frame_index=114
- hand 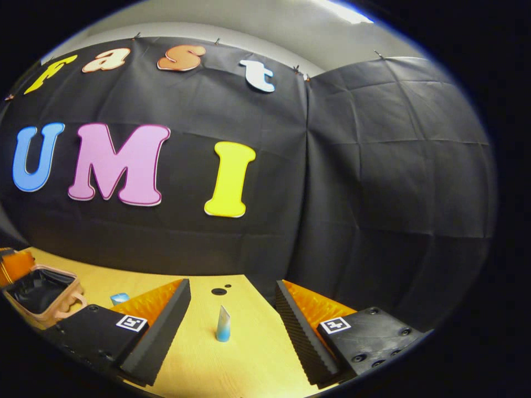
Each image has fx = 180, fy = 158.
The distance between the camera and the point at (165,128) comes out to 49 cm.
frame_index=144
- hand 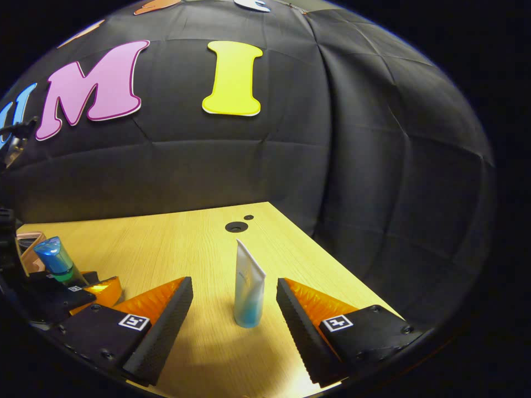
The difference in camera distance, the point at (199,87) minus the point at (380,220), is -18 cm.
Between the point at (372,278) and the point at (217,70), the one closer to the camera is the point at (217,70).
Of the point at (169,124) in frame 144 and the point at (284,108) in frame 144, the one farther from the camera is the point at (284,108) in frame 144.
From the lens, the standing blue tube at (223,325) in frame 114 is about 28 cm away.
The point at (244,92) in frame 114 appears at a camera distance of 67 cm.
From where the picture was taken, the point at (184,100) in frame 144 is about 34 cm away.
